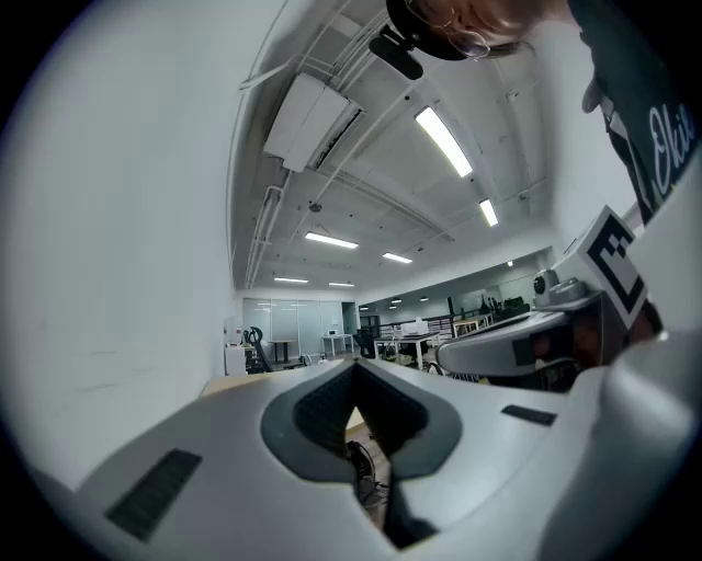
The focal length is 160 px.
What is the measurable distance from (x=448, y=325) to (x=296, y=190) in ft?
17.197

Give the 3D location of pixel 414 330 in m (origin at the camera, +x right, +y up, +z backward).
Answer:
(1.130, -0.915, -2.862)

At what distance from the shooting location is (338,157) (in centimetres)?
194.5

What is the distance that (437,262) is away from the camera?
4.894 m

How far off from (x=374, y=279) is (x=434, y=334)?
10.096 ft

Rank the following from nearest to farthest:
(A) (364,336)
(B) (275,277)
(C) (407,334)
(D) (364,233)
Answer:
(C) (407,334) → (A) (364,336) → (D) (364,233) → (B) (275,277)

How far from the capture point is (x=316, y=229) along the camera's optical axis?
3781 millimetres

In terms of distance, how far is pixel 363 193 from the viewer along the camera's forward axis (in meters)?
2.701

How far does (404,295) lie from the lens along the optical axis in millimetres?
5086

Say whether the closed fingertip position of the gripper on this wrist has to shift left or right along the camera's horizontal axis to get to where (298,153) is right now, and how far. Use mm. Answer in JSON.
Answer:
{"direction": "left", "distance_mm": 566}

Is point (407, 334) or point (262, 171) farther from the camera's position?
point (407, 334)

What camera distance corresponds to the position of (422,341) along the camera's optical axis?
2740mm

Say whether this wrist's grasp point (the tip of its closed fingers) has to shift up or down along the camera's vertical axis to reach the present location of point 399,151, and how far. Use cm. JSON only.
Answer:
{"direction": "up", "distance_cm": 192.4}

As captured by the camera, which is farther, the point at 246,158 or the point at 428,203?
the point at 428,203

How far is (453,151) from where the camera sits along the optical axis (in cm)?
139.9

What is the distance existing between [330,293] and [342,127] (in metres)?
4.610

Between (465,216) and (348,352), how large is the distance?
199.31 inches

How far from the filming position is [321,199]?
9.499ft

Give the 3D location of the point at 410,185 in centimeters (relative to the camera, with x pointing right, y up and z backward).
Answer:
(104.9, 171.6, -264.8)

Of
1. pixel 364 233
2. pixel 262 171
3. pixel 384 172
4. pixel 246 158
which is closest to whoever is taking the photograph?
pixel 246 158

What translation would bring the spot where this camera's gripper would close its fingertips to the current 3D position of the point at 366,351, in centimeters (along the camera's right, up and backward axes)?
(30.5, -148.0, -330.3)

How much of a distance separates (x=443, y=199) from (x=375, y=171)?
169.5 cm

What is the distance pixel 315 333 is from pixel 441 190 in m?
4.983

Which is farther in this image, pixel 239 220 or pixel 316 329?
pixel 316 329

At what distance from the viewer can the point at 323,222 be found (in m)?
3.589

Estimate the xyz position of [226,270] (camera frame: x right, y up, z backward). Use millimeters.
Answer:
(-1750, 148, -1974)

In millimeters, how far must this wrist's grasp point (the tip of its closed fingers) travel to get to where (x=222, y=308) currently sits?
2413
